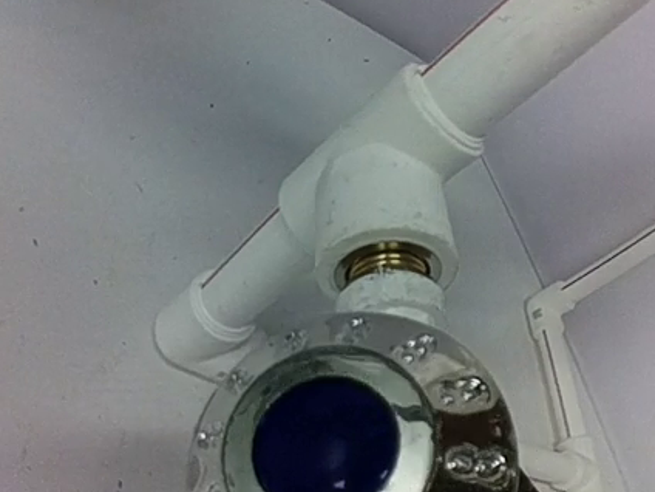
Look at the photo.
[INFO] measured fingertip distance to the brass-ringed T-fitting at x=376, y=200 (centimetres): 6.4
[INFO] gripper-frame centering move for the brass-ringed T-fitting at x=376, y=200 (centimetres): left: 0.3, up: 2.8
